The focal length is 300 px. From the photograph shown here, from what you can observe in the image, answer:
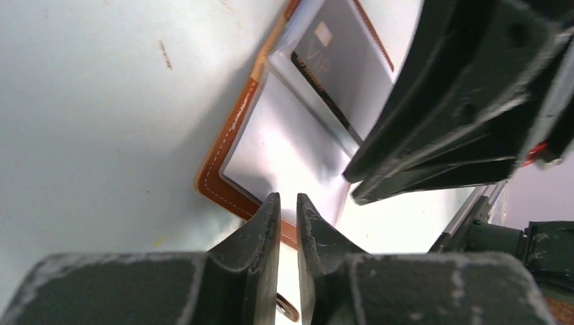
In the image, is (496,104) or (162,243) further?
(162,243)

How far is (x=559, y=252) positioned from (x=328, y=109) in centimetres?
36.7

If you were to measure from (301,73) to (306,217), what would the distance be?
0.260ft

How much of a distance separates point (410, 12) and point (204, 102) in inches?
8.79

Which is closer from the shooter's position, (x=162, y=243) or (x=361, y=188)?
(x=162, y=243)

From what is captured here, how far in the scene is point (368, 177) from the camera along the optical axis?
16.0cm

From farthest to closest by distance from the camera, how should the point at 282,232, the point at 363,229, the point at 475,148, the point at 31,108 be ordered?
the point at 363,229 > the point at 282,232 > the point at 475,148 > the point at 31,108

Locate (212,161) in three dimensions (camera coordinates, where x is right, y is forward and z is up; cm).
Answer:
(-3.3, 13.3, 0.0)

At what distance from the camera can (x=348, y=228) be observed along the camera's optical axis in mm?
222

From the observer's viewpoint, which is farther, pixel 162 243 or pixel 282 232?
pixel 282 232

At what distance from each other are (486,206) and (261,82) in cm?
50.3

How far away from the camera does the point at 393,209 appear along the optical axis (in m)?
0.272

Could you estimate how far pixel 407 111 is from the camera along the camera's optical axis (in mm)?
146

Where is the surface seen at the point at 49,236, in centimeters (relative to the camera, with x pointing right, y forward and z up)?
(-7.8, 9.8, -2.4)

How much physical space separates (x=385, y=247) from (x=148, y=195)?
216 millimetres

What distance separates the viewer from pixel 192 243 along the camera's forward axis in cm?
13.4

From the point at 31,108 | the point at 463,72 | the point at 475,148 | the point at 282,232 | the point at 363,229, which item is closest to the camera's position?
the point at 31,108

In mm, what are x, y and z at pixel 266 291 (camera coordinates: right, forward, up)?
(-5, 69, -30)

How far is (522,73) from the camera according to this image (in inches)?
3.66

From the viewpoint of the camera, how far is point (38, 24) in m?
0.092

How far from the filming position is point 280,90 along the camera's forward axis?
157mm

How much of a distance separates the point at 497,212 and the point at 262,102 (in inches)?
25.24

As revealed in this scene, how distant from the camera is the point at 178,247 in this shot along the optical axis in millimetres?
129
